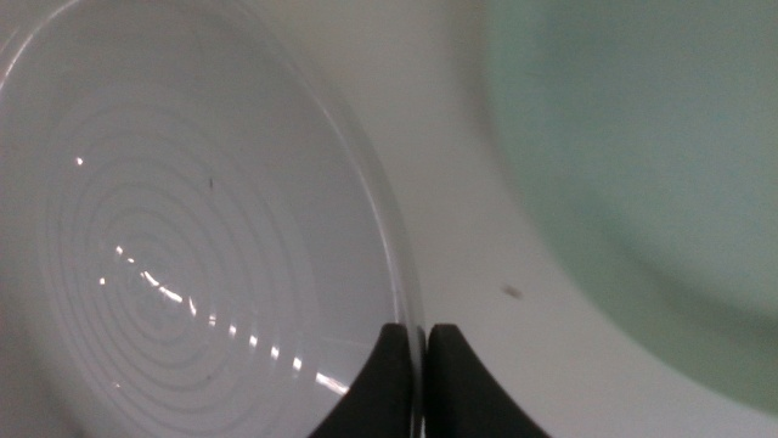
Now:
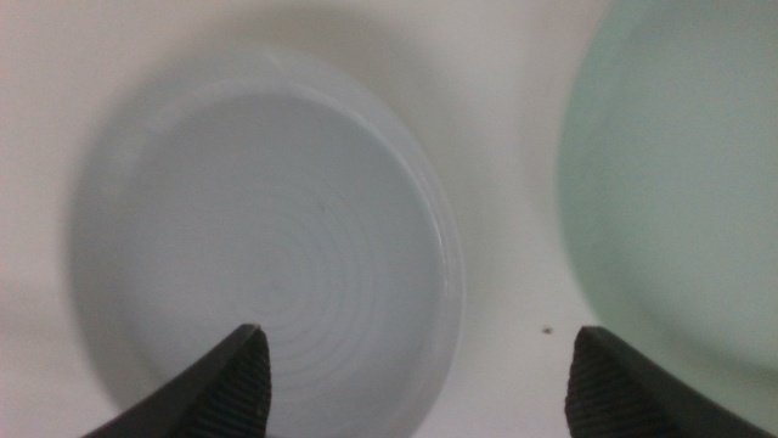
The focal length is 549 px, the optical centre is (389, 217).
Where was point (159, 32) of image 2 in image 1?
out of view
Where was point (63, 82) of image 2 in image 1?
out of view
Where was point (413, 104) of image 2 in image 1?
out of view
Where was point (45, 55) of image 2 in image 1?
out of view
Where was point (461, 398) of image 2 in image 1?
hidden
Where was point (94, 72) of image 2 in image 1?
out of view
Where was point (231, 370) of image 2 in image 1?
on the gripper
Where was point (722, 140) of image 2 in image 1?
out of view
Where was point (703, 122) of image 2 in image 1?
out of view
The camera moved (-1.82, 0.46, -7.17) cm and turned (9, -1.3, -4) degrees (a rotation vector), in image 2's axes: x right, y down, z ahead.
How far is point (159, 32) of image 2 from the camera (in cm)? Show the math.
Match in image 1: out of view, so can't triangulate
Depth by eye ~ 26.1 cm
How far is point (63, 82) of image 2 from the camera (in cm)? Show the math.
Match in image 1: out of view, so can't triangulate
Depth by eye ~ 28.2 cm
